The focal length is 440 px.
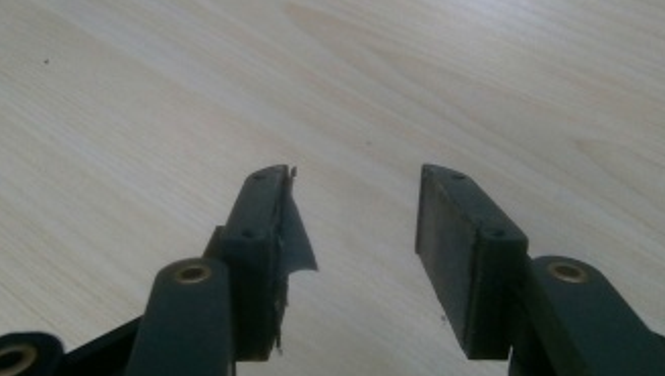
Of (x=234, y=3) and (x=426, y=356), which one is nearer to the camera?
(x=426, y=356)

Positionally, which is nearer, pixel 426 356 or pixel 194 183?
pixel 426 356

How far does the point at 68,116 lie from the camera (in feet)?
0.637

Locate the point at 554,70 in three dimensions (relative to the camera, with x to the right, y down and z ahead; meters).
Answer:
(0.101, -0.054, 0.202)

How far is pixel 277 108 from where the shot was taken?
7.68 inches

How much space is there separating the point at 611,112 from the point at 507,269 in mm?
156

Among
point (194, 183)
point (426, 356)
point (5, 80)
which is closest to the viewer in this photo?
point (426, 356)

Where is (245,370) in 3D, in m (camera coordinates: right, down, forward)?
(-0.030, 0.063, 0.154)

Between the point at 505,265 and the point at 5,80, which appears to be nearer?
the point at 505,265

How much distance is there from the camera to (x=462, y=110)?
194 mm

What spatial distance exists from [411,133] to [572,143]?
6.7 cm

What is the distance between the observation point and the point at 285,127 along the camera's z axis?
0.628ft

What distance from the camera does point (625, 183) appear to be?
18.1 centimetres

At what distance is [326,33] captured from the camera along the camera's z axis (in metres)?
0.212

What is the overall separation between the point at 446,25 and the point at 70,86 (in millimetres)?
182

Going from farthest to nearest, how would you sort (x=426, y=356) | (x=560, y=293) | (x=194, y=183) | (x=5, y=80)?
(x=5, y=80) → (x=194, y=183) → (x=426, y=356) → (x=560, y=293)

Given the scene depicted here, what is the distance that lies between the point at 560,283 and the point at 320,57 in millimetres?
162

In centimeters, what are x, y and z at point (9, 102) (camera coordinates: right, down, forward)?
(-15.1, -4.0, 19.8)

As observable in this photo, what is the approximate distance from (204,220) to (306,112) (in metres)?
0.064

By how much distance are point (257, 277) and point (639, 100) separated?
19.8cm

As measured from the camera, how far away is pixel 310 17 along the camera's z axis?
0.707 ft

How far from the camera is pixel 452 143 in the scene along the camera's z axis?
0.188 meters

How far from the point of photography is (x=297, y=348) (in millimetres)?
157
